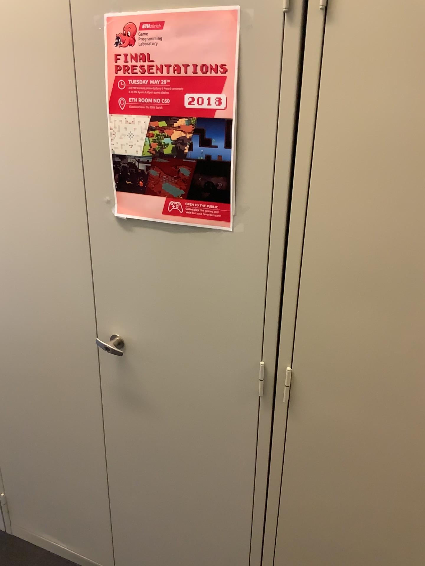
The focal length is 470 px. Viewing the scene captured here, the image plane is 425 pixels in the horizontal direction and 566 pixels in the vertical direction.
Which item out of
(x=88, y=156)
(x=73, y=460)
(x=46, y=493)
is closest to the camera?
(x=88, y=156)

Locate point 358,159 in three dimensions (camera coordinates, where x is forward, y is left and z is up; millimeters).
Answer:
(865, -269, 216)

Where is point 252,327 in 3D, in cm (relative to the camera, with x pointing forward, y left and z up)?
(107, -9, -11)

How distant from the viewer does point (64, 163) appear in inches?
45.1

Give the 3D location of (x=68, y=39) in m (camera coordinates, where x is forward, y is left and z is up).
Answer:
(1.03, 0.31, 0.52)

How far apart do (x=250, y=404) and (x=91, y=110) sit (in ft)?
2.56

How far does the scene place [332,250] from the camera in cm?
94

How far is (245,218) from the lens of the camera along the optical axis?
3.27 feet

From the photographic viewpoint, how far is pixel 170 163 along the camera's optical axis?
1.01 m

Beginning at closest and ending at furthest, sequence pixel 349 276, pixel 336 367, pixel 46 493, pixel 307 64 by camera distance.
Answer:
pixel 307 64 → pixel 349 276 → pixel 336 367 → pixel 46 493

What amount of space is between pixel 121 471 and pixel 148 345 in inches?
18.4

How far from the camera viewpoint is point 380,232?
2.92 feet

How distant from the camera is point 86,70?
1.03 m

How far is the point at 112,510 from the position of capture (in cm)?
150

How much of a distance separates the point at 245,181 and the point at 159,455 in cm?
82

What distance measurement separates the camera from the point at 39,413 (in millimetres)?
1500

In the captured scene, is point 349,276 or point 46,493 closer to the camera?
point 349,276

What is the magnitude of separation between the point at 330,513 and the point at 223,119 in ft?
3.12

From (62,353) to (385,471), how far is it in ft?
2.96

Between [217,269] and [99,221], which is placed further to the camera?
[99,221]

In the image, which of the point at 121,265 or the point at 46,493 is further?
the point at 46,493

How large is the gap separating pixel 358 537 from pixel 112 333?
79 centimetres

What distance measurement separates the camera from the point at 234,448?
47.7 inches
